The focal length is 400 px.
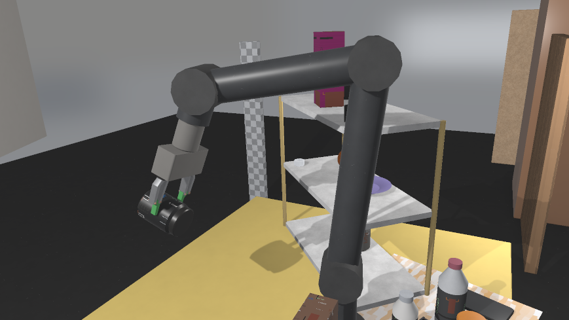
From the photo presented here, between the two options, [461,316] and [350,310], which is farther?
[350,310]

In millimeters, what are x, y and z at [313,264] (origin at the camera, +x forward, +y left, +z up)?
(1206, -86, -312)

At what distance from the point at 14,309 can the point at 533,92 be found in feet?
10.36

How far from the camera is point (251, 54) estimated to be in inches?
102.74

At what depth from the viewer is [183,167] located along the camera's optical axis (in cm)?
84.5

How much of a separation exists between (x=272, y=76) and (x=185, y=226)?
392 millimetres

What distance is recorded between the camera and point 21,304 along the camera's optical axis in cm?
202.9

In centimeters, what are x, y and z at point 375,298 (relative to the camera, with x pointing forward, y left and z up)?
(102.9, -23.2, -35.5)

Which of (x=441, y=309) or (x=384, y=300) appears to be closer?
(x=441, y=309)

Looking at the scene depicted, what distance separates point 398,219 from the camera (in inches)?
37.78

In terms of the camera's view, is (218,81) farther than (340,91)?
No

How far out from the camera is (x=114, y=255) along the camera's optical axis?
8.026 ft

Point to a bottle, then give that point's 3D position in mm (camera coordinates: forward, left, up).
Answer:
(404, 310), at (858, -257, -321)

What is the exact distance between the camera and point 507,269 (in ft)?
3.80

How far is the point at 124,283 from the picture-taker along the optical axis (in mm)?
2169

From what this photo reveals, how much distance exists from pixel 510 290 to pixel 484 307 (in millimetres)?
131

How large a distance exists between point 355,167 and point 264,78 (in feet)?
0.79

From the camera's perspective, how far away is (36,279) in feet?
7.32

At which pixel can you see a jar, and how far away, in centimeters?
(167,214), 86.0 centimeters

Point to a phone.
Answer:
(488, 308)
